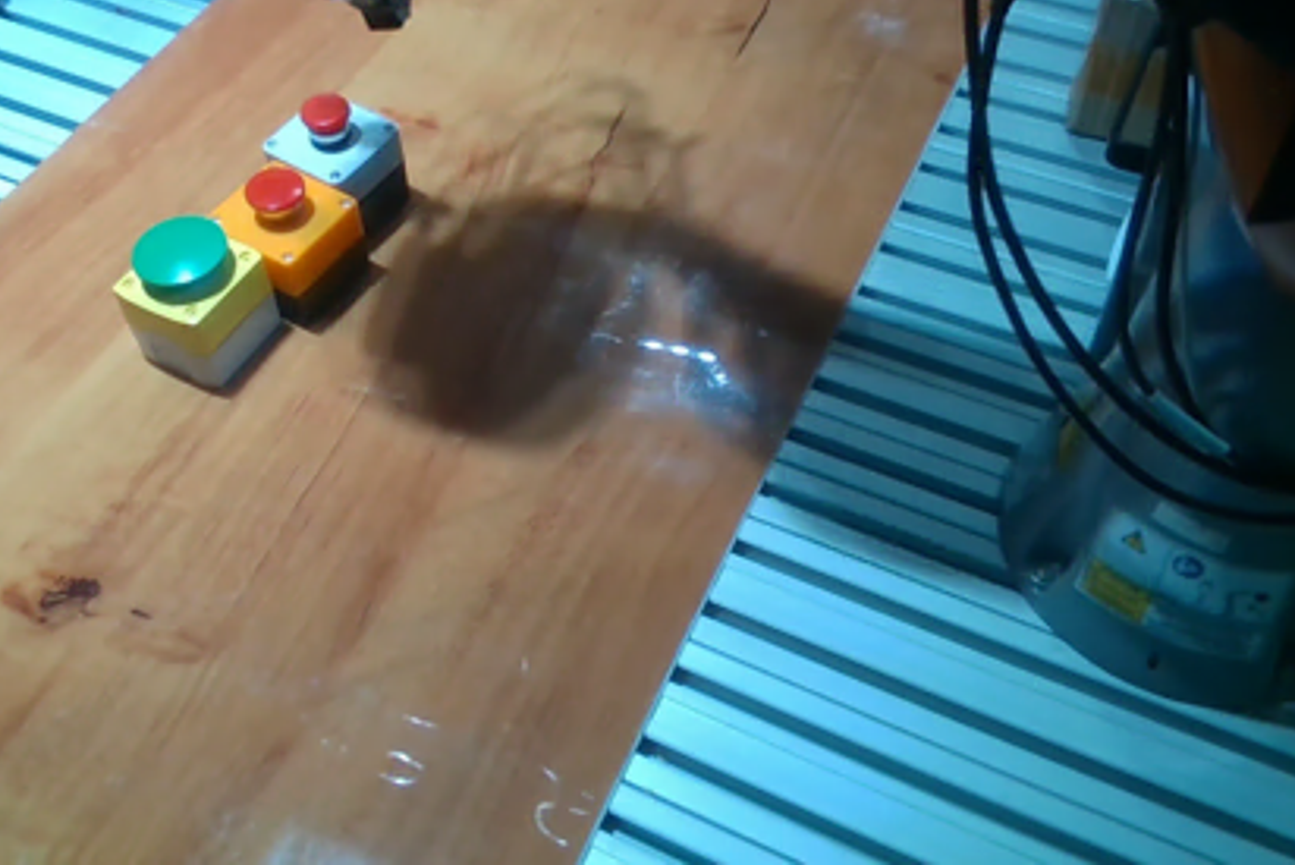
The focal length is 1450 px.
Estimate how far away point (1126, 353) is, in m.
0.70
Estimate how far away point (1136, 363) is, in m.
0.70
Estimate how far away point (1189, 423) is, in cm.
67.3
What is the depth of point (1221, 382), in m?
0.67
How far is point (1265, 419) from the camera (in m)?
0.66
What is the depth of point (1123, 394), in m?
0.70
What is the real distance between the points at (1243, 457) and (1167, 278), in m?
0.09
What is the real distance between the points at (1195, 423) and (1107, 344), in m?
0.06
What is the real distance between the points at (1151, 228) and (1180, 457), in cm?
11.6
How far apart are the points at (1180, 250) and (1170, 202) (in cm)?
2.9
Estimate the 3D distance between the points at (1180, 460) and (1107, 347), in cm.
6.7
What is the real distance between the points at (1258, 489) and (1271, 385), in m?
0.05
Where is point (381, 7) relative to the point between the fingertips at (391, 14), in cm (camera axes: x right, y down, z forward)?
-0.2, 0.2, -2.7
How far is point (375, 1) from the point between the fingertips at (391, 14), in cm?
3.2
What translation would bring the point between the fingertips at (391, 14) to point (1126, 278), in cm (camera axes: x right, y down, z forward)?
38.3, 15.8, -13.1
